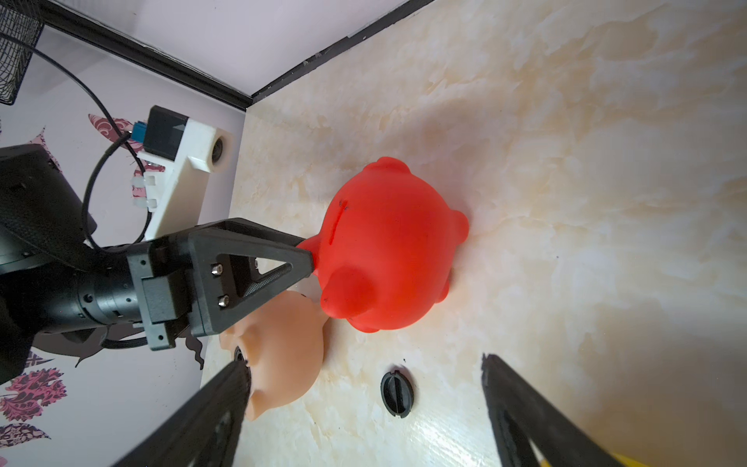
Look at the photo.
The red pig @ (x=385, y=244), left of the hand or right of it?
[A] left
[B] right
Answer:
[B]
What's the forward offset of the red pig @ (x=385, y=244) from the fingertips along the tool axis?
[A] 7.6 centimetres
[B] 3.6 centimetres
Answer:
[A]
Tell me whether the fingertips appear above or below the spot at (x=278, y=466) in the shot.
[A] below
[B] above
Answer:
[B]
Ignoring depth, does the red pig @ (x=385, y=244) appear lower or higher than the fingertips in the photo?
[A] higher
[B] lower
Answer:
[A]
